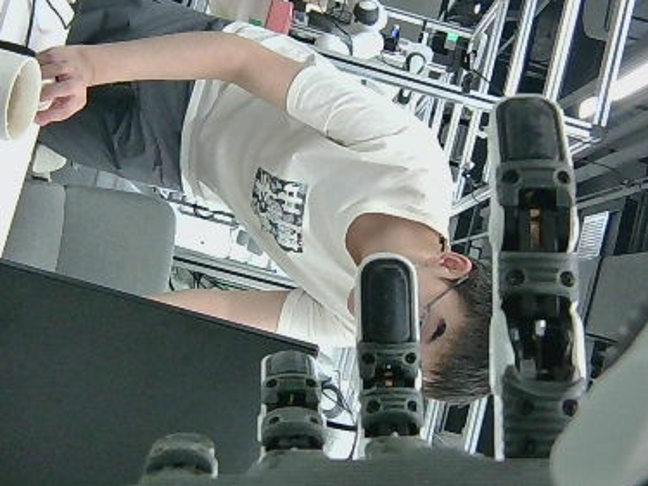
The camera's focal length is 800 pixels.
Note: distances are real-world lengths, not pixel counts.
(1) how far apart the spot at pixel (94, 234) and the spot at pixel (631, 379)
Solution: approximately 1.78 m
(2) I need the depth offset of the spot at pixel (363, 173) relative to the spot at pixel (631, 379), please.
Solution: approximately 1.25 m
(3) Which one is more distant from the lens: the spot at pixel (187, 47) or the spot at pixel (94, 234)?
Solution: the spot at pixel (94, 234)
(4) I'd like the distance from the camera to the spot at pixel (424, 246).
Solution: approximately 1.34 m
